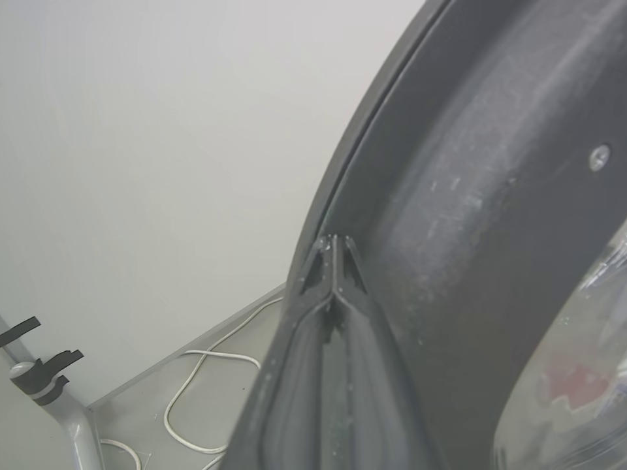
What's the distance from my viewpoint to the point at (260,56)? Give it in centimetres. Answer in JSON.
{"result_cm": 63.3}
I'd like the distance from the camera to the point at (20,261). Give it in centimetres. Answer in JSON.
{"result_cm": 56.7}
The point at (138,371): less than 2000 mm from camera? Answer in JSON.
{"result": true}
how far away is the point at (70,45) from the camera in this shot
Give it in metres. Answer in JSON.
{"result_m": 0.480}
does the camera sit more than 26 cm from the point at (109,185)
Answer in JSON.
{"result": true}
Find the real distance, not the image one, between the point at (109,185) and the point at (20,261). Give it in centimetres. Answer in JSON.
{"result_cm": 18.9}
